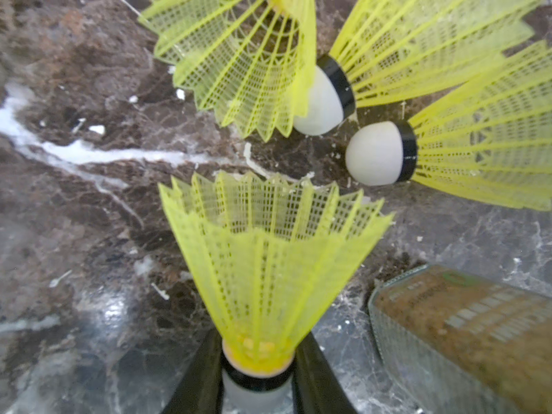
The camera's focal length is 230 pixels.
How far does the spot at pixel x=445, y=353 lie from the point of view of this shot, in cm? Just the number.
8.6
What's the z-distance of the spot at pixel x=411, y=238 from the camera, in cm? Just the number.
13.4
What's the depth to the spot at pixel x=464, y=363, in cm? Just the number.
8.0
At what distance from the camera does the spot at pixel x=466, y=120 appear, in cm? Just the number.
9.6
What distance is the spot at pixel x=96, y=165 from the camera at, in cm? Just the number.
9.6
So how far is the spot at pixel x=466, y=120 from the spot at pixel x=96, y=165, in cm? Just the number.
15.3
